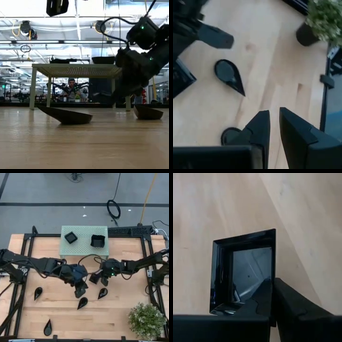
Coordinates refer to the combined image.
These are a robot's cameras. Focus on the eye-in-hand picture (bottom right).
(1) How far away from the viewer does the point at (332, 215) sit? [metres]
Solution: 0.161 metres
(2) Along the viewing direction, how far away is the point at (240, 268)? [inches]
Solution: 5.1 inches
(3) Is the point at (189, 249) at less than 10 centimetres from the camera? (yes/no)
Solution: no
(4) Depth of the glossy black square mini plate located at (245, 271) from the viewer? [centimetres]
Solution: 12.7 centimetres
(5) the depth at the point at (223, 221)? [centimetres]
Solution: 21.3 centimetres
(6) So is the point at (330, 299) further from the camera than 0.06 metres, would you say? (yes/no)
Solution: yes
